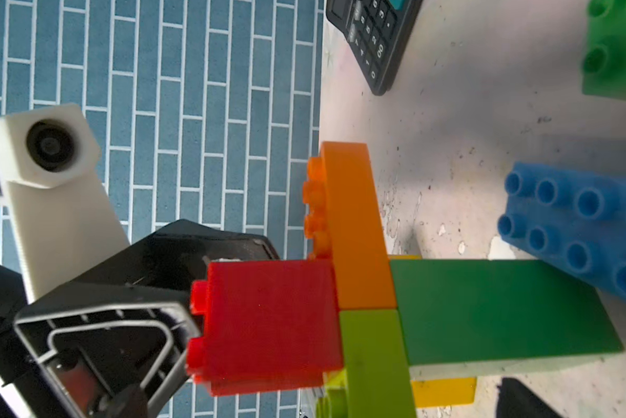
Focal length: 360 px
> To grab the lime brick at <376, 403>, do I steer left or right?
right
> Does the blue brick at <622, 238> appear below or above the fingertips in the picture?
above
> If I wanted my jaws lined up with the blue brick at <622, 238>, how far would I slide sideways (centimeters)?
right: 8.7 centimeters
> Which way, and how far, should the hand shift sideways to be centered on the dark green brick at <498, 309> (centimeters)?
right: 5.9 centimeters
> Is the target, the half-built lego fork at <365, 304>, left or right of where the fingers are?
right
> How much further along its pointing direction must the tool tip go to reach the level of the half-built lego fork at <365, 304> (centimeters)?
2.0 centimeters
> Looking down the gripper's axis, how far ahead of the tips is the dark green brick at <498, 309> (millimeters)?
26 millimeters
